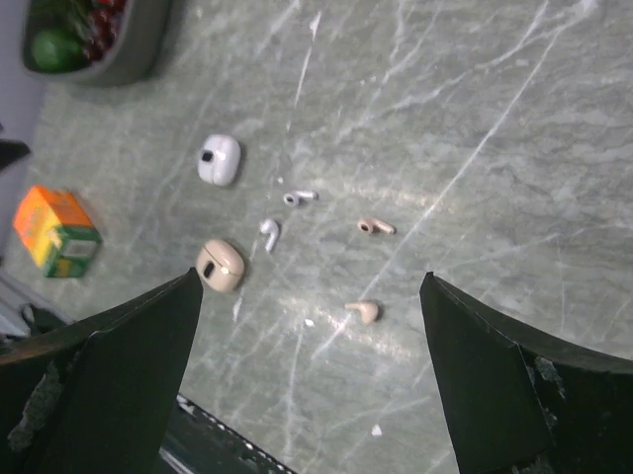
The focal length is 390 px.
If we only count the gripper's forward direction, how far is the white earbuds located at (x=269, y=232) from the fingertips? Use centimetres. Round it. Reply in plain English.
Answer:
The white earbuds located at (x=269, y=232): 16 cm.
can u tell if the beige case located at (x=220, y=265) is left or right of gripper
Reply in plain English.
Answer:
Looks like left.
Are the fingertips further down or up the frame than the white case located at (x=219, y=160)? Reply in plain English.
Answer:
In the frame, the fingertips appear further down.
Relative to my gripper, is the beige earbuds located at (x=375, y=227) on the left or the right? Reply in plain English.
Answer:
Pretty sure it's right.
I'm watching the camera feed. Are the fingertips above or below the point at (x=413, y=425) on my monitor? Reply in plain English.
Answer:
In the image, the fingertips are above the point at (x=413, y=425).
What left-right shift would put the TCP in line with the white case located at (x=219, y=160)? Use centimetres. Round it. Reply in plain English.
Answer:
10 cm left, more or less.
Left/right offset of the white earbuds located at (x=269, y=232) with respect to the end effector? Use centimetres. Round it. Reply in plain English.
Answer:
Probably 5 cm left.
